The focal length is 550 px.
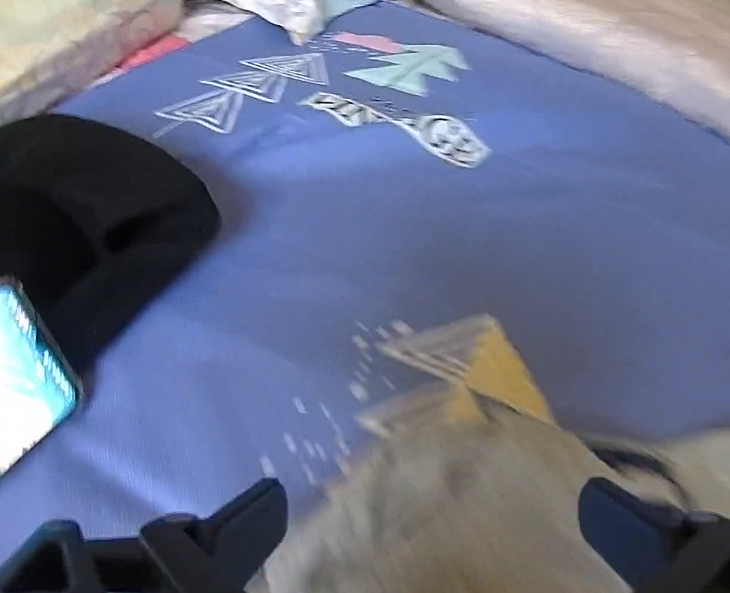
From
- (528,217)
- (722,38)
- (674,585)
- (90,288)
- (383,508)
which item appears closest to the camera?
(674,585)

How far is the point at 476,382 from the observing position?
0.25 metres

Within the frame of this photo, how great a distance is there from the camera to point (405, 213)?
33.7 cm

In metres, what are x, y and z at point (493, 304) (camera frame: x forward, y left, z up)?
(0.289, -0.069, -0.004)

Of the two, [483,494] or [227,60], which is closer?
[483,494]

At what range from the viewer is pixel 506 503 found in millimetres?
207

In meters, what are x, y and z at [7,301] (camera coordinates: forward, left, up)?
(0.216, 0.167, 0.002)

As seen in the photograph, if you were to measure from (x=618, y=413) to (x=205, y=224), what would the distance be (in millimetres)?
235

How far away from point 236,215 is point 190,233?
48mm

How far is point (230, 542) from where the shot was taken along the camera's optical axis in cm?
9.9

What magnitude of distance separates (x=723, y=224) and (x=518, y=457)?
12.03 inches

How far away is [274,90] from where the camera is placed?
443mm

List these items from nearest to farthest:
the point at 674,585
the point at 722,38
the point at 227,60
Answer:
1. the point at 674,585
2. the point at 227,60
3. the point at 722,38

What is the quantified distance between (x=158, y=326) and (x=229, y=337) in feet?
0.13

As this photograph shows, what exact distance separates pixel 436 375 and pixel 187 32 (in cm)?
50.7

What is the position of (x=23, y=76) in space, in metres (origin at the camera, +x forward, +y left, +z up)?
(0.385, 0.304, 0.197)

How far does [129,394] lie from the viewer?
235mm

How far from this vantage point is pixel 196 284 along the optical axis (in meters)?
0.28

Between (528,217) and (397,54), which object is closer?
(528,217)

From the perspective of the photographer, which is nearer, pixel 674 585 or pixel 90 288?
pixel 674 585

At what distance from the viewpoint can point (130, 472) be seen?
8.21 inches

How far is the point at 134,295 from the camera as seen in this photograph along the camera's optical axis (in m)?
0.27

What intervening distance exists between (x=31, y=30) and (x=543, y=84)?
500 millimetres
